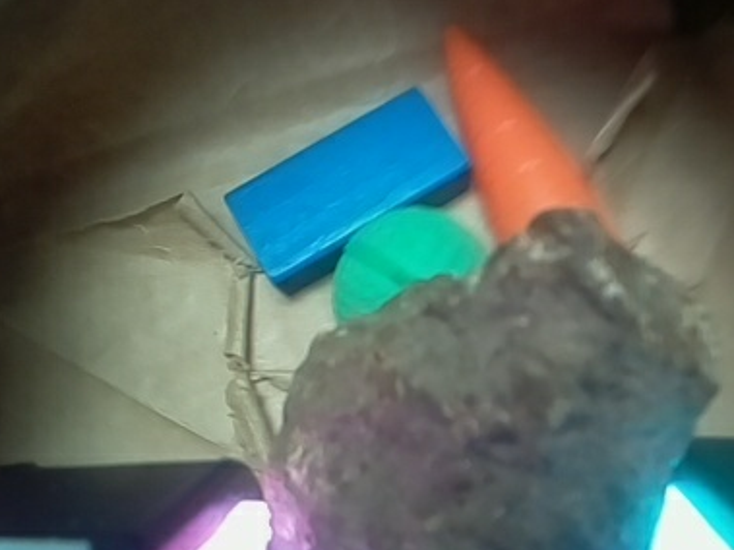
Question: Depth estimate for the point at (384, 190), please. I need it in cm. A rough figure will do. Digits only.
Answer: 17

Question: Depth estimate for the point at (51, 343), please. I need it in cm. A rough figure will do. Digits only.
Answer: 18

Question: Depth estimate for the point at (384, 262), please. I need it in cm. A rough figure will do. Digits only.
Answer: 16

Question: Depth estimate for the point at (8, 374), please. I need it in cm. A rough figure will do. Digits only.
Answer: 18

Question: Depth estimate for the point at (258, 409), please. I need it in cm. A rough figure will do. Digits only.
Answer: 17

